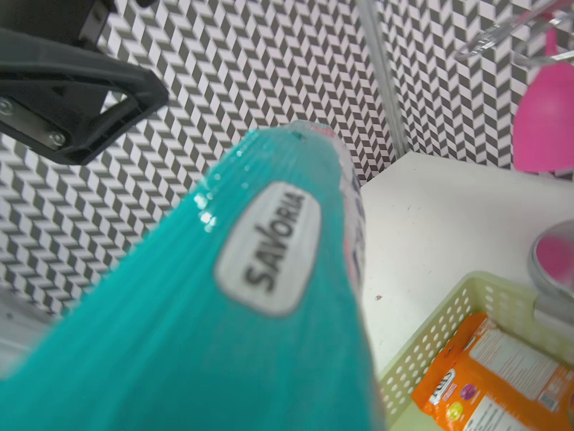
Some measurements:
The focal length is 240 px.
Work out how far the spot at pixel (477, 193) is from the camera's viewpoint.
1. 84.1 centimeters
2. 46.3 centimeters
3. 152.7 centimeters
2. 46.3 centimeters
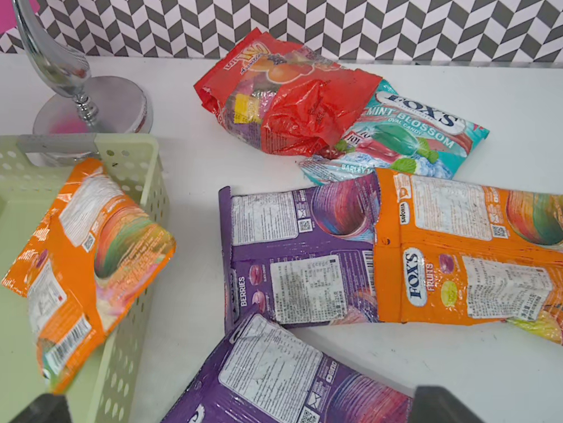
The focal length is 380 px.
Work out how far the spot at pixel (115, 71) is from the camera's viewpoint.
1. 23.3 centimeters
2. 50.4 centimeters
2. 50.4 centimeters
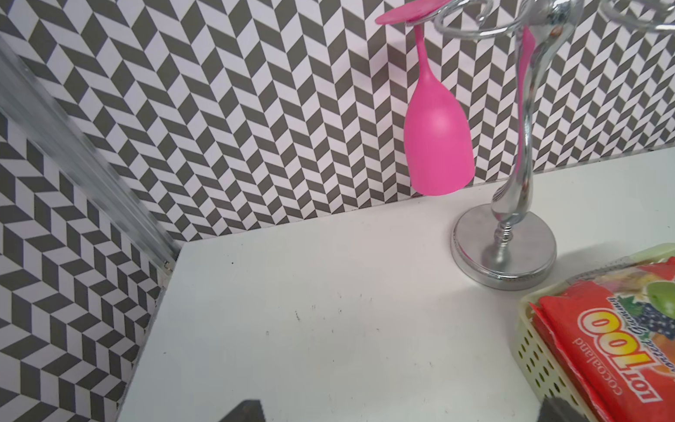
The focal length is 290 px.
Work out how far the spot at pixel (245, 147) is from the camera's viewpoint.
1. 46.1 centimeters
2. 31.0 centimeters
1. 46.1 centimeters
